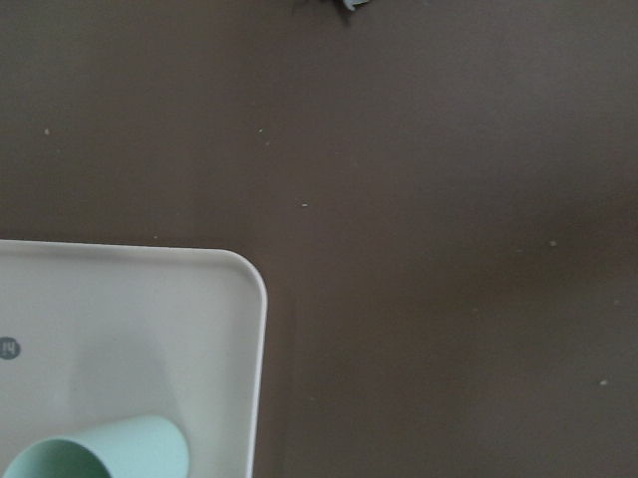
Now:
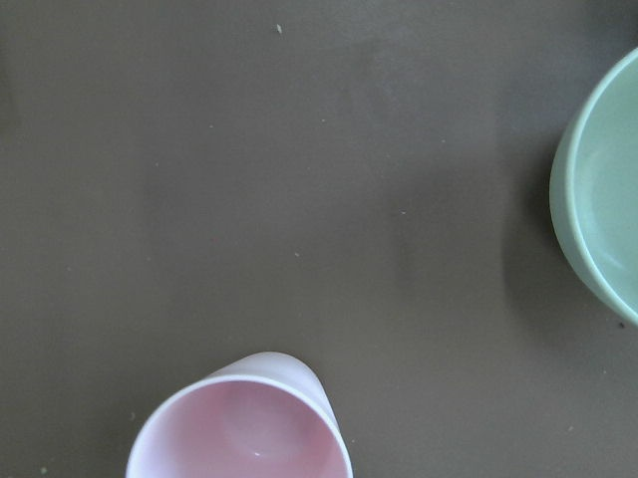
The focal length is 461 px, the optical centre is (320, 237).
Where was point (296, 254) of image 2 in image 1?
out of view
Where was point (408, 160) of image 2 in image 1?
out of view
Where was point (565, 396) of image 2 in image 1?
out of view
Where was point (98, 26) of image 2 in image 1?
out of view
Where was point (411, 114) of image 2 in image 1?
out of view
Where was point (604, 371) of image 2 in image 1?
out of view
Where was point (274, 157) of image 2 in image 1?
out of view
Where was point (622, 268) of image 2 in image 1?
out of view
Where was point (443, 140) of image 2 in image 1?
out of view
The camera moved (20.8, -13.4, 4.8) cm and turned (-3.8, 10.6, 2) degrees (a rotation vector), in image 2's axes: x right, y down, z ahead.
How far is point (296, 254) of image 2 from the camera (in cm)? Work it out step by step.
Same point in image 1: out of view, so can't triangulate
Estimated depth ~ 23.9 cm
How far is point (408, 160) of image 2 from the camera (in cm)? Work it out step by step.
Same point in image 1: out of view, so can't triangulate
Estimated depth ~ 23.9 cm
